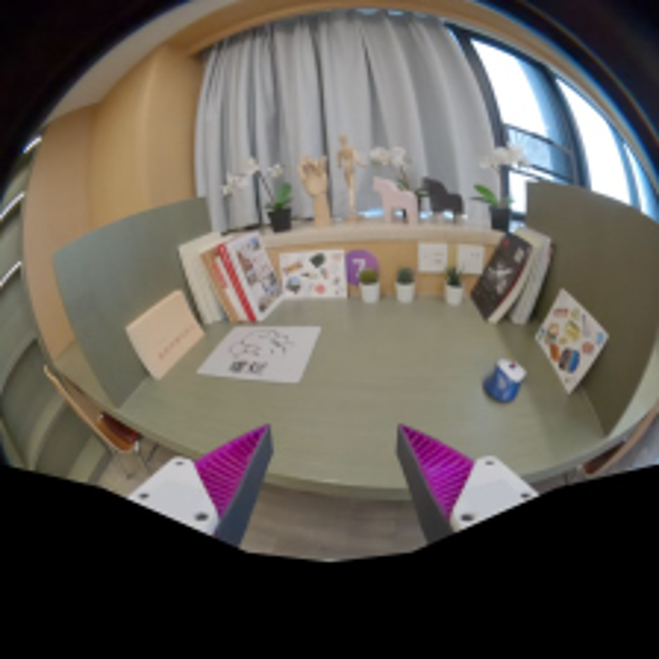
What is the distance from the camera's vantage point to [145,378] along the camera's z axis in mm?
530

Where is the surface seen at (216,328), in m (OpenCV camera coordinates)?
(-0.341, -0.002, 0.722)

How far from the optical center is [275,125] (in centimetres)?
88.9

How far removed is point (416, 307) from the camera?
2.277 ft

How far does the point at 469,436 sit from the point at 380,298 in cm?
50.9

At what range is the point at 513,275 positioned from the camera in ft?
1.671

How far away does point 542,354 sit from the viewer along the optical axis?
43.5cm

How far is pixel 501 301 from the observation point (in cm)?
54.1

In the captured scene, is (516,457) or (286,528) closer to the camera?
(516,457)

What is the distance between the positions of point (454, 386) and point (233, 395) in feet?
1.363

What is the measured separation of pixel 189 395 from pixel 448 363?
0.537 meters

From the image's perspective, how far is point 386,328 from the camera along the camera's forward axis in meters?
0.616

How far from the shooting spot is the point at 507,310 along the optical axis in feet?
1.936

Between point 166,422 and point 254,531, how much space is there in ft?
2.463

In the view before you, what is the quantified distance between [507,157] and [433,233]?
34.8 centimetres

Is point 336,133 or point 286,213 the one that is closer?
point 286,213

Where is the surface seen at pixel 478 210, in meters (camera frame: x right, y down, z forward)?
(0.638, -0.510, 0.888)

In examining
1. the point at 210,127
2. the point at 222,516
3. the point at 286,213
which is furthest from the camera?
the point at 210,127

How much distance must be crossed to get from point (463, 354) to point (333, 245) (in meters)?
0.477

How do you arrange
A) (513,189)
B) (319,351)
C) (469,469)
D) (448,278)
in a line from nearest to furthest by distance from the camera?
1. (469,469)
2. (319,351)
3. (448,278)
4. (513,189)

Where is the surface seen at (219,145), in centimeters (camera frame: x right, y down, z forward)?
(-52.6, -86.8, 89.8)

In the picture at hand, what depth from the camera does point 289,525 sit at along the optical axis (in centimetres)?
80.8
